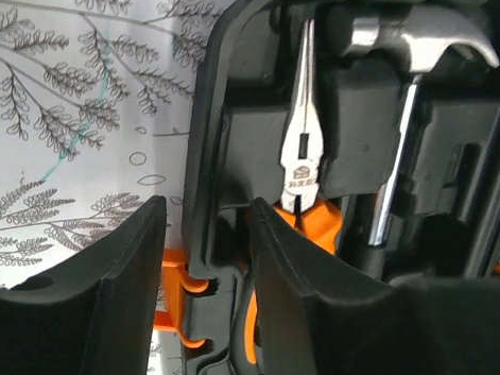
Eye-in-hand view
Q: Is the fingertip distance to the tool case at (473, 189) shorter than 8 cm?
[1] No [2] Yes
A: [1]
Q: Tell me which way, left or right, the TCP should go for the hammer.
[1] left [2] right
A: [2]
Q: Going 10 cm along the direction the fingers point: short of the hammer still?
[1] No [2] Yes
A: [1]
